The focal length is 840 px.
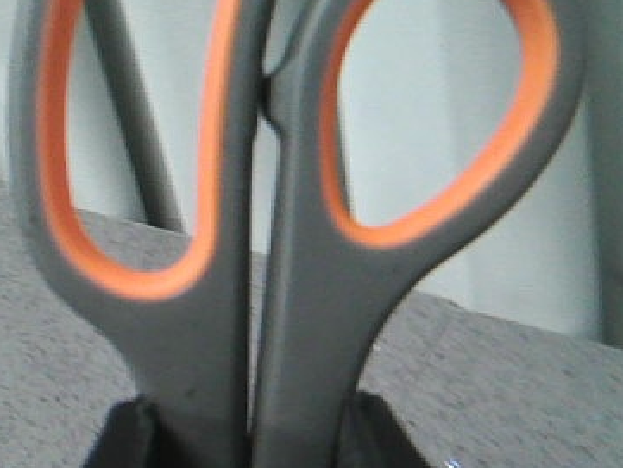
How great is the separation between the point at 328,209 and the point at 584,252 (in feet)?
1.15

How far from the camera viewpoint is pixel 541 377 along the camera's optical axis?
1.367 feet

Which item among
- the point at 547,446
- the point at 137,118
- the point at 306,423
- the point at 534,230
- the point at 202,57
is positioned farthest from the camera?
the point at 137,118

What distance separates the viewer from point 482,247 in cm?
43.6

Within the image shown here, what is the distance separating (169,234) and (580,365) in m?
0.26

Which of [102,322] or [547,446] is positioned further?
[547,446]

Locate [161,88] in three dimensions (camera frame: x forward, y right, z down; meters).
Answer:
(0.472, -0.085, -0.082)

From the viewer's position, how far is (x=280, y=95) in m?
0.12

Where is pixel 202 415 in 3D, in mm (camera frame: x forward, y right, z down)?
(106, -14, 23)

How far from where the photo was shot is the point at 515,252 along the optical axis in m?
0.43

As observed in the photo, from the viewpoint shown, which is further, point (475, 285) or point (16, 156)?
point (475, 285)

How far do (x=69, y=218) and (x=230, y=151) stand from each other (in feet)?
0.08

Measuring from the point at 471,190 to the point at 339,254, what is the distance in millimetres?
22

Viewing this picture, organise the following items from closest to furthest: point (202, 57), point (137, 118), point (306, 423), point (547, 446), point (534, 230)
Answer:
point (306, 423) → point (547, 446) → point (534, 230) → point (202, 57) → point (137, 118)

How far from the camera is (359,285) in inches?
4.22

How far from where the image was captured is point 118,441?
0.320ft

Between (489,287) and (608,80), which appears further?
(489,287)

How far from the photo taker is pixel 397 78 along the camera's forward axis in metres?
0.40

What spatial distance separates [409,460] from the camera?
9.4 cm

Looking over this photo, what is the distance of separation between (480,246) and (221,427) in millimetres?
344

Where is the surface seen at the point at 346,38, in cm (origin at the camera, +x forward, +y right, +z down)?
(12.3, 0.5, -2.8)

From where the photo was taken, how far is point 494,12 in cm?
35.9

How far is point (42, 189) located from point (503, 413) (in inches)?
12.88
